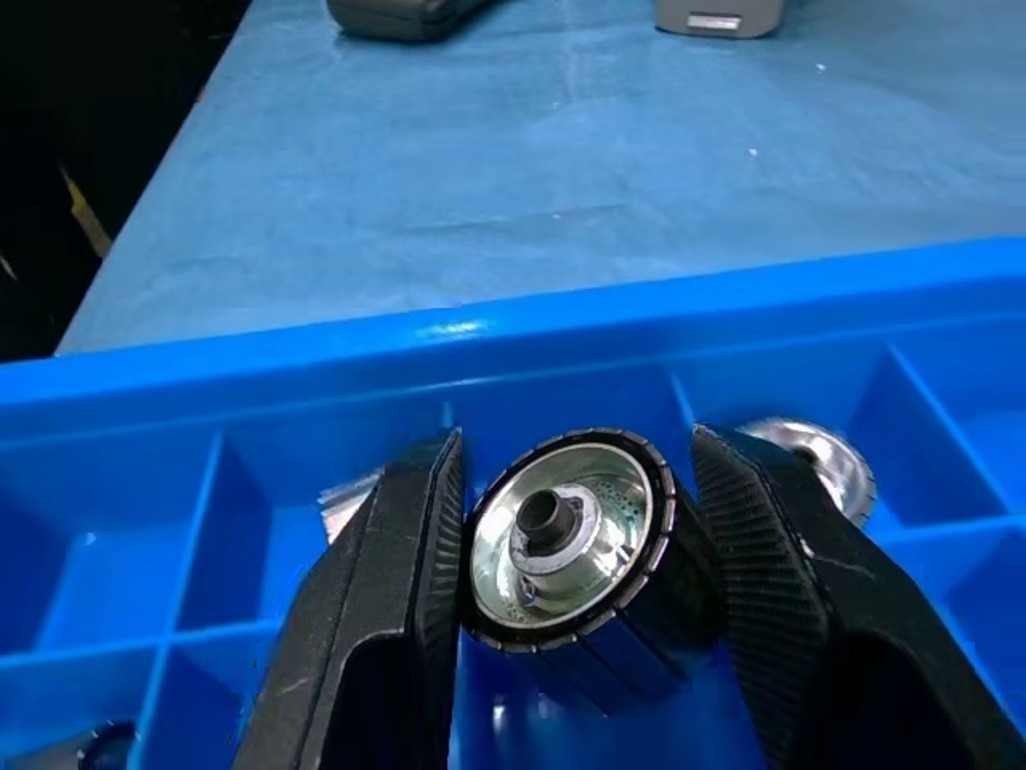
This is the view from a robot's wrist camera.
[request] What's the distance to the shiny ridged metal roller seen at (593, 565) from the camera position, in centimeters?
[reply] The shiny ridged metal roller seen at (593, 565) sits about 7.8 cm away.
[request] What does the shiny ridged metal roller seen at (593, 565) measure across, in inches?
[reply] Just about 1.5 in.
